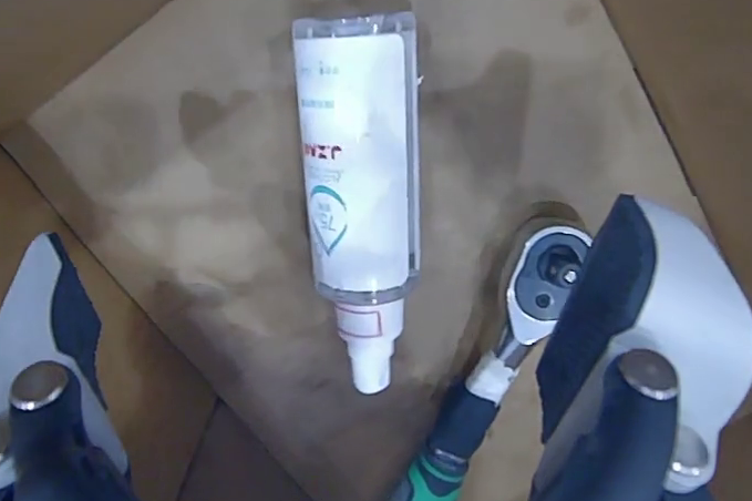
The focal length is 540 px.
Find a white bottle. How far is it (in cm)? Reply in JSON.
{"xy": [358, 99], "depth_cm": 16.8}
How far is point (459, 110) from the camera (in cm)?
20.5
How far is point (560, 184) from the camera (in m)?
0.213
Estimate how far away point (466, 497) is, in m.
0.259
